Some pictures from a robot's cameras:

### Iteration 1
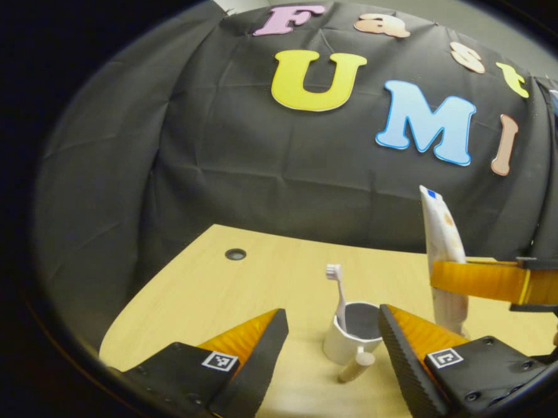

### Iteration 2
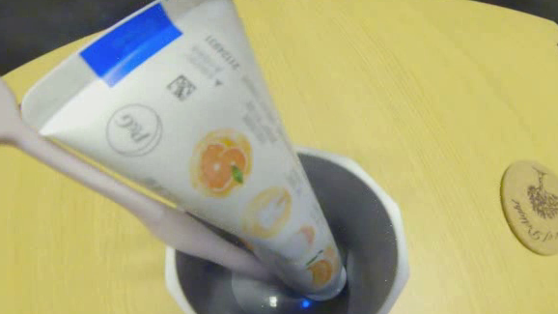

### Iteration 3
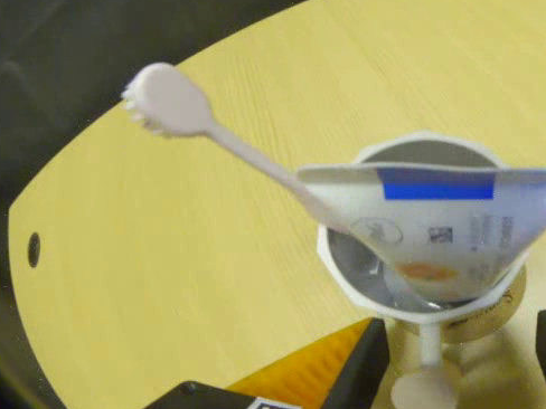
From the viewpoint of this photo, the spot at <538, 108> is 219 mm away.
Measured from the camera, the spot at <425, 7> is 325 mm away.
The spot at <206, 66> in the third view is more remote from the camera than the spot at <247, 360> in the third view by 180 mm.
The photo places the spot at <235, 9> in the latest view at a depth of 512 mm.
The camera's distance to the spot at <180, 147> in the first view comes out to 767 mm.
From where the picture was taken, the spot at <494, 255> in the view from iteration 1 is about 524 mm away.
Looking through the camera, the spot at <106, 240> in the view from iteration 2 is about 212 mm away.
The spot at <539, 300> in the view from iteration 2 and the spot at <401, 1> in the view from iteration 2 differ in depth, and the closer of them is the spot at <539, 300> in the view from iteration 2.
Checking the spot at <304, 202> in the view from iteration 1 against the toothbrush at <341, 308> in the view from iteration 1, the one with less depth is the toothbrush at <341, 308> in the view from iteration 1.
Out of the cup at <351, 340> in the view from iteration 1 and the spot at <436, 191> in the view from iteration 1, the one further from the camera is the spot at <436, 191> in the view from iteration 1.
